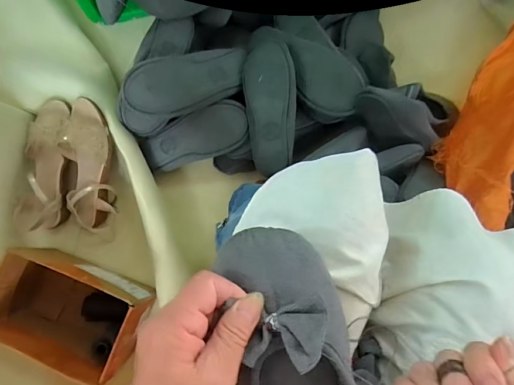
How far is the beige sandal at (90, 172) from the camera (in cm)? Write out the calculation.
Edge pixels: (78, 97), (97, 232)
Actual span ~ 25.7 cm
Apparent span = sqrt((97 - 78)**2 + (232 - 97)**2) = 136 px
Focal length ~ 380 px
Depth = focal length * actual span / apparent span = 380 * 25.7 / 136 = 71.8 cm
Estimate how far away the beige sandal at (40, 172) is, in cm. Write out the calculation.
Edge pixels: (49, 99), (48, 229)
Actual span ~ 24.8 cm
Apparent span = sqrt((49 - 48)**2 + (229 - 99)**2) = 130 px
Depth = focal length * actual span / apparent span = 380 * 24.8 / 130 = 72.5 cm
